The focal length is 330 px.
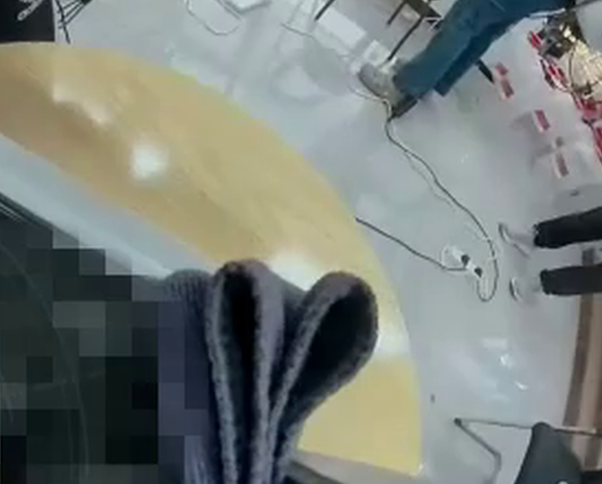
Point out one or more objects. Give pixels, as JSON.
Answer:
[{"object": "folded cloth", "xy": [266, 372]}]

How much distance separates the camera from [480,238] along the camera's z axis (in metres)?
1.59

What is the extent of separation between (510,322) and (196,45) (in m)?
1.90

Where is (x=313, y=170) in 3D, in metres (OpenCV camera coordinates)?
(0.010, -0.057, 0.268)

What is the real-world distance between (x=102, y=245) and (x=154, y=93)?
16.2 centimetres

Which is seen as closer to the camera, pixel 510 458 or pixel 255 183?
pixel 255 183

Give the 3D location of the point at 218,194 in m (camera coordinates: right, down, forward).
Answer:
(-0.057, -0.034, 0.229)

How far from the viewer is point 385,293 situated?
268mm

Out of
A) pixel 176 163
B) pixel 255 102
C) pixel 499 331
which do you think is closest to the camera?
pixel 176 163

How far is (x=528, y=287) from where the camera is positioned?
1.69 metres

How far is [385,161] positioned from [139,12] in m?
1.21

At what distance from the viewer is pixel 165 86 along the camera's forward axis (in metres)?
0.23

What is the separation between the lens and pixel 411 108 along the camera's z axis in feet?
5.44

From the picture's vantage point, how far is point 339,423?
0.22m

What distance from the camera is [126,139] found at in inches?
8.36

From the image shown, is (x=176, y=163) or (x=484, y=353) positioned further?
(x=484, y=353)

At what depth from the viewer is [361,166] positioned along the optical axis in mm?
1368

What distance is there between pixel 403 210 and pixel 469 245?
41.5 cm
